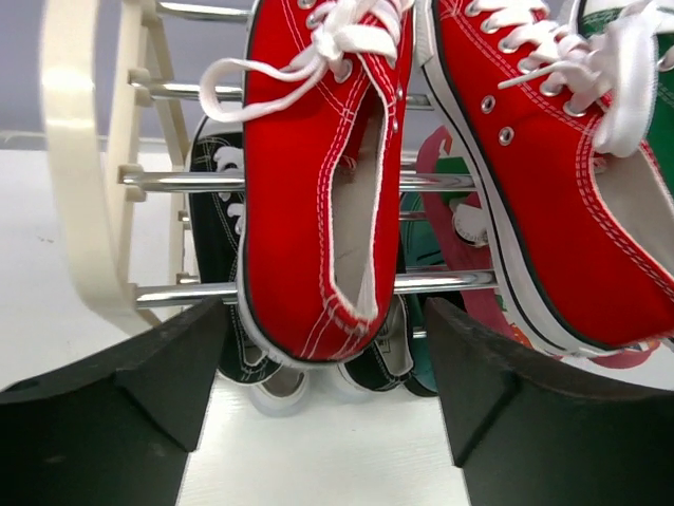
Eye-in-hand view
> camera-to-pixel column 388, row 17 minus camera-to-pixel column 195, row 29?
-26.2 centimeters.
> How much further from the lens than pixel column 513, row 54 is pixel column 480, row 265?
15.7 centimeters.
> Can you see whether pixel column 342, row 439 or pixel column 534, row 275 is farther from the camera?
Pixel column 342, row 439.
